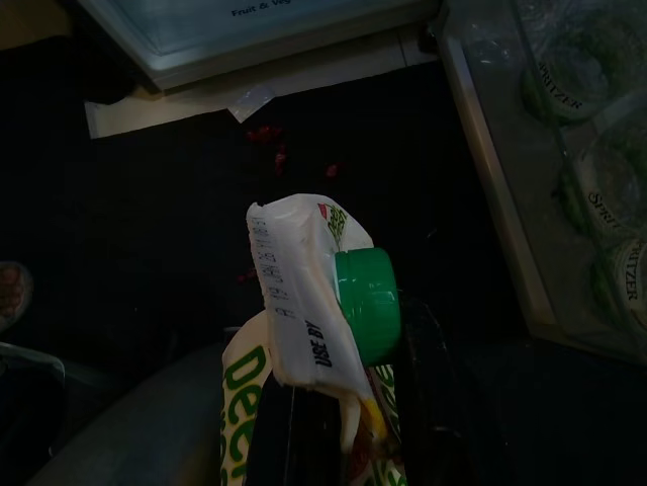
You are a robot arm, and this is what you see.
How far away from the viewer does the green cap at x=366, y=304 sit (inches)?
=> The depth is 3.2 inches.
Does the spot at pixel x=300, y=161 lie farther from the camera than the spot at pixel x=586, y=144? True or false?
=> true
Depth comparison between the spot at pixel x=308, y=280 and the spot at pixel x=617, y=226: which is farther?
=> The spot at pixel x=617, y=226 is the farther one.
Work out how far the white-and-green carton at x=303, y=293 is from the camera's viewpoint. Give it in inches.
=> Depth: 2.9 inches.
